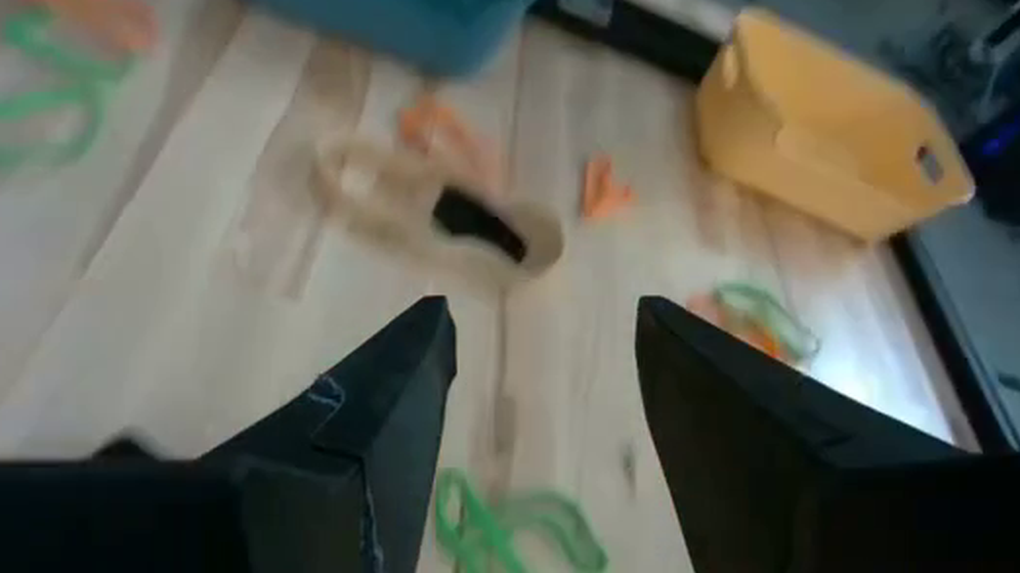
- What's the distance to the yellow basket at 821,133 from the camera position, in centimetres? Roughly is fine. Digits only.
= 58
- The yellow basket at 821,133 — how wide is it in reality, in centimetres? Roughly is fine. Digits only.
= 21
